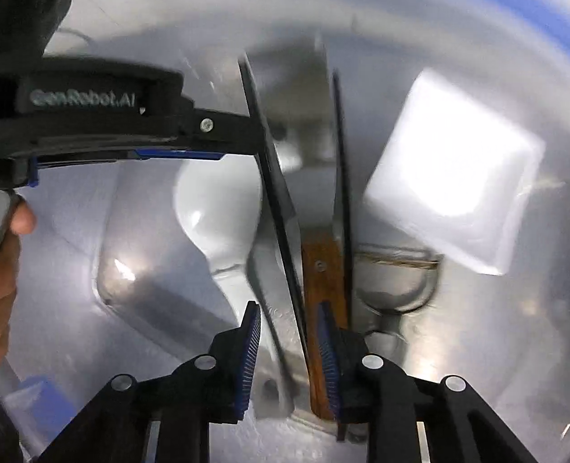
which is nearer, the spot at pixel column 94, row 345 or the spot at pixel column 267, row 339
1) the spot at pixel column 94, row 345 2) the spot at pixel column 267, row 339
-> 2)
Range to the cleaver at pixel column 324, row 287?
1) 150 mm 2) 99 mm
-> 1)
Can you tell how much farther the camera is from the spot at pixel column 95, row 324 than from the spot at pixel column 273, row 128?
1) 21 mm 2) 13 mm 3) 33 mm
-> 3)
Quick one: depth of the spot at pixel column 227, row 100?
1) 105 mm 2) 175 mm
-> 2)
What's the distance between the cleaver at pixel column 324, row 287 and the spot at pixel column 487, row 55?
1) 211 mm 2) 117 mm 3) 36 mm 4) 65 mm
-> 1)
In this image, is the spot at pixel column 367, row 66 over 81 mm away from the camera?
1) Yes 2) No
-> 1)
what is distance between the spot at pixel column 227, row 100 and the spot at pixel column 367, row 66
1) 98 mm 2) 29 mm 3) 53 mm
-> 1)
